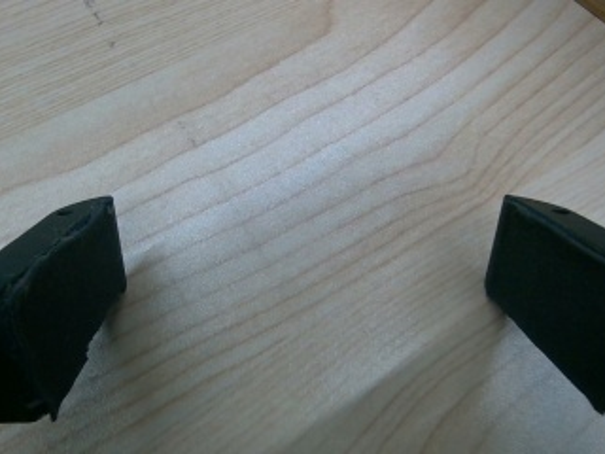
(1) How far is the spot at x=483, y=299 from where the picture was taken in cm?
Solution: 10.4 cm.
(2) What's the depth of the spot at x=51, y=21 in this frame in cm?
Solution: 13.0 cm.
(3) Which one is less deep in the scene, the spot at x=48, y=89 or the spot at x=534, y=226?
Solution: The spot at x=534, y=226.
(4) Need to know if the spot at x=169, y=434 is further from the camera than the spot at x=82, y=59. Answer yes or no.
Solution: No.
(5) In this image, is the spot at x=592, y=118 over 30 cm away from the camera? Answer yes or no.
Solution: No.
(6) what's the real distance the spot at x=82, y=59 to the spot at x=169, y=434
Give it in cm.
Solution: 11.2 cm.
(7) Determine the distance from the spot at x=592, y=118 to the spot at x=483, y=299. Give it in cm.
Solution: 7.3 cm.
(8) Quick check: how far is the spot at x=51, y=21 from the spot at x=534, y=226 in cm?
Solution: 15.3 cm.
